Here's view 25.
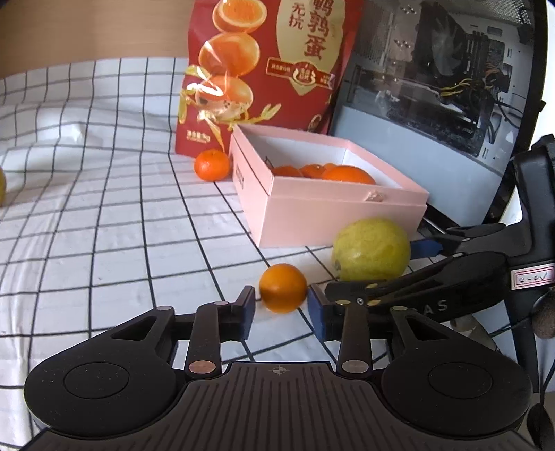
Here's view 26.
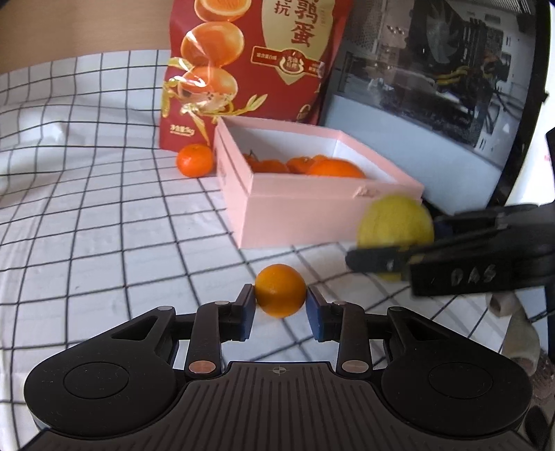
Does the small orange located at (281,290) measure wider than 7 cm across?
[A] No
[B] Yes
[A]

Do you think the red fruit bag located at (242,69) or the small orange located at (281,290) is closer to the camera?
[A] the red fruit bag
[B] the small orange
[B]

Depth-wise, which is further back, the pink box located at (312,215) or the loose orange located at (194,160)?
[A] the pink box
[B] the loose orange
[B]

